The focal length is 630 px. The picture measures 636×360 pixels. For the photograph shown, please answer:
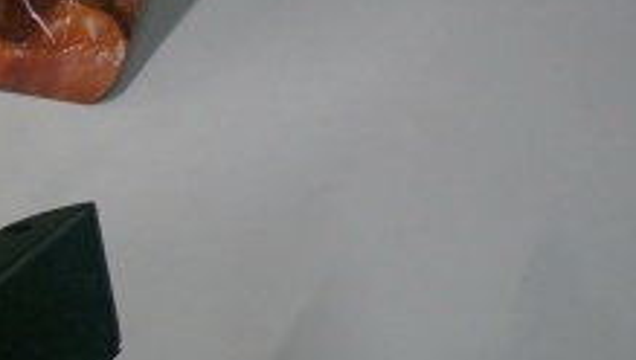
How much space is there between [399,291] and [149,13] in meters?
0.131

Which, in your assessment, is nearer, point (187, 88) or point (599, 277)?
point (599, 277)

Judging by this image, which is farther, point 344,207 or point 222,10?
point 222,10

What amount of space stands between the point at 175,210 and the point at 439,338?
2.95 inches

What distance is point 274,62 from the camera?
198mm

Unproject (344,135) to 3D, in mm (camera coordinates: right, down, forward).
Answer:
(8, -12, 176)

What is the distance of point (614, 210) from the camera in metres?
0.152

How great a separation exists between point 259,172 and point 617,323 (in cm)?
9.6

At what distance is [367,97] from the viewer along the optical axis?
0.185 m

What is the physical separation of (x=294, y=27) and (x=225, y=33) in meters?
0.022

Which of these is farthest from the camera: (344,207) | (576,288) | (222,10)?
(222,10)

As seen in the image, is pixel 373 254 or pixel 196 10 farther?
pixel 196 10

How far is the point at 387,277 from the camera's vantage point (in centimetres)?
14.7

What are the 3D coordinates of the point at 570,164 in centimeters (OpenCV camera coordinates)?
(6.7, -0.4, 16.2)

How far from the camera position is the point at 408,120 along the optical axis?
0.178 m

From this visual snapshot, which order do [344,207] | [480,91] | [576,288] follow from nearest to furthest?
[576,288] → [344,207] → [480,91]

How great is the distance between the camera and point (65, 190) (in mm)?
173

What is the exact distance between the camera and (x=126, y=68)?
20.2 cm

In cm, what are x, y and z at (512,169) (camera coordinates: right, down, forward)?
(5.1, -0.3, 16.3)

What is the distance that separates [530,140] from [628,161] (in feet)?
0.086

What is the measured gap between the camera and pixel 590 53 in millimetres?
188

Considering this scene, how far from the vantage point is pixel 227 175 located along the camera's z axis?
171 millimetres

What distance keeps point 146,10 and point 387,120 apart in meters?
0.094
